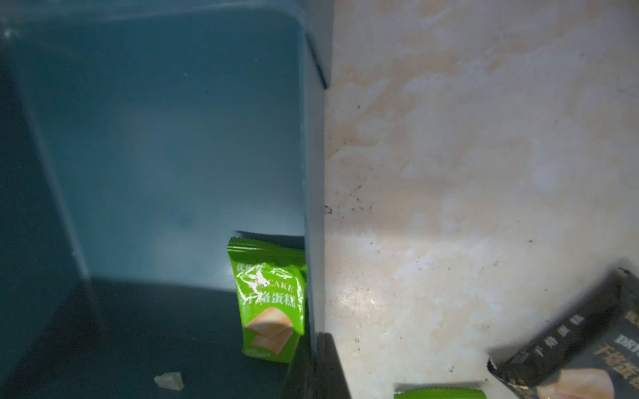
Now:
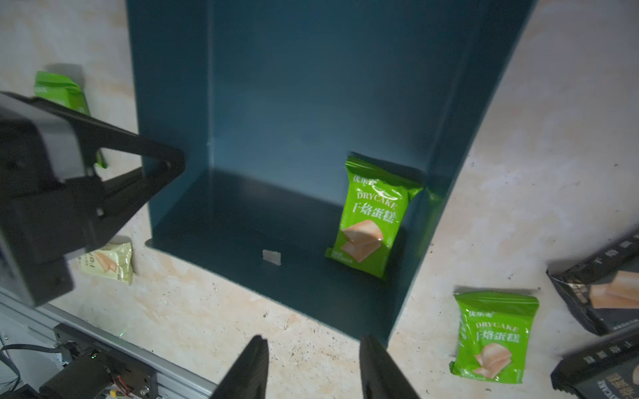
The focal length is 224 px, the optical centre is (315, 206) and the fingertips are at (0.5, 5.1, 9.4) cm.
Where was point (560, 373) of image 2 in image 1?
out of view
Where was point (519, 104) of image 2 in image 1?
[410, 185]
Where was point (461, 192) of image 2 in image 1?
[373, 282]
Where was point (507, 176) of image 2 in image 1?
[419, 261]
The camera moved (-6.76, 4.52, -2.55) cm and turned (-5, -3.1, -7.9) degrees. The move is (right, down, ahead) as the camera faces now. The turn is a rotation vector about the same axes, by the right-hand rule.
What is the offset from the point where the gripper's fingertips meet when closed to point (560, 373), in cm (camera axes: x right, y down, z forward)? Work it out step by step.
Match in image 1: out of view, so can't triangulate
Depth by eye ≈ 17.3 cm
Right of the camera ≈ 19.0 cm
Down from the camera ≈ 12.1 cm
From the fingertips = (right, down, depth) - fingertips = (19.0, 12.1, 17.3) - (0.5, 5.1, 9.4) = (18.5, 7.0, 7.9) cm
Would the fingertips close on that exact spot? no
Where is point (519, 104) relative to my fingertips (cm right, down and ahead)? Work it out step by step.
Match in image 1: (410, 185)
Lens distortion: small
With the camera's turn undone = (410, 185) rotated by (5, 3.1, 7.9) degrees = (429, 179)
Disparity in x = 429 - 519 = -90 px
Pixels from centre = 429 - 315 = 114 px
Depth = (focal length · move right - pixels from centre · move ahead) / disparity = (224 · (-6.76) - 114 · (-2.55)) / (-90) = (-1514.24 - (-290.7)) / (-90) = -1223.54 / (-90) = 13.6 cm
Right of the camera ≈ 12.4 cm
Down from the camera ≈ -5.8 cm
From the fingertips = (right, down, depth) - fingertips = (12.4, -5.8, 13.6) - (0.5, 5.1, 9.4) = (11.9, -10.9, 4.2) cm
Would the fingertips close on that exact spot? no
